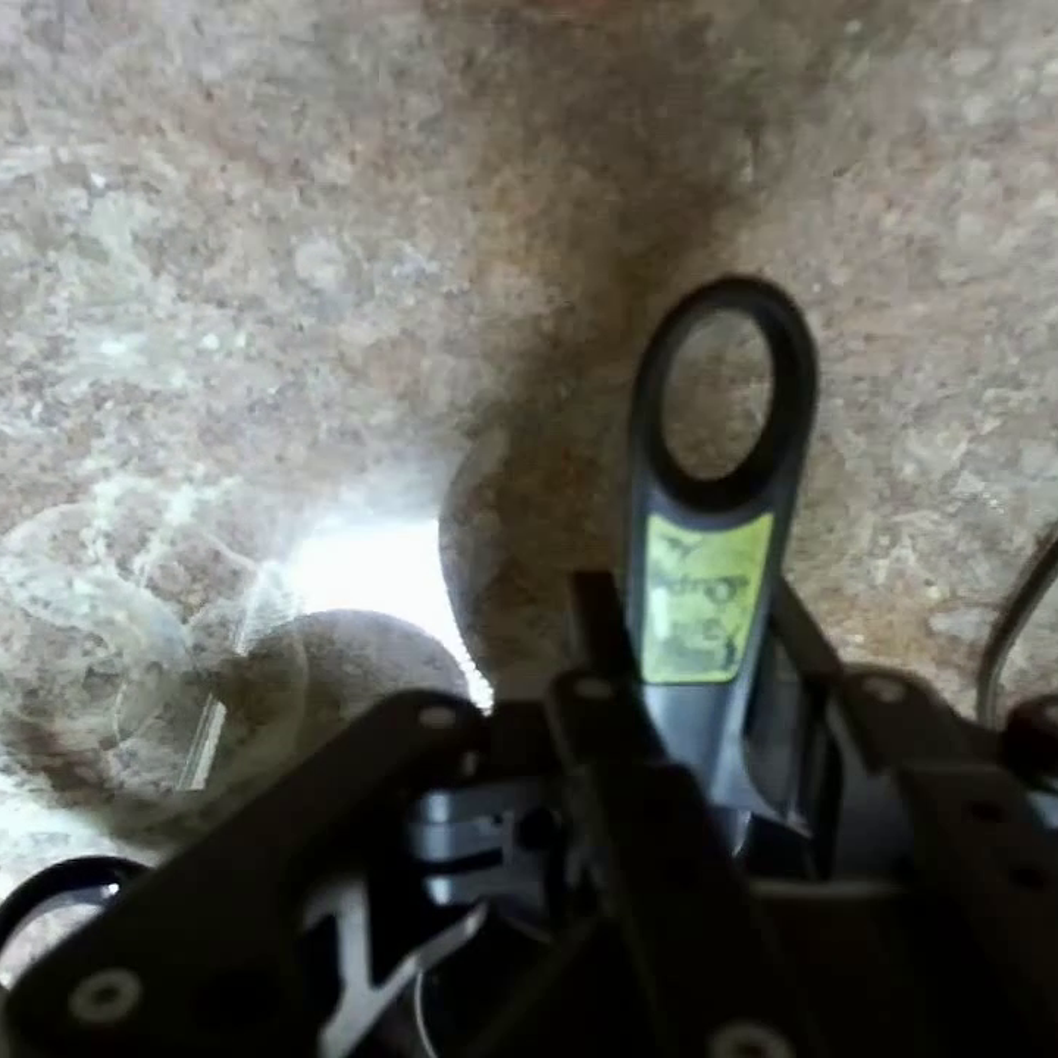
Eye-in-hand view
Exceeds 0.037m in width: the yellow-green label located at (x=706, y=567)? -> No.
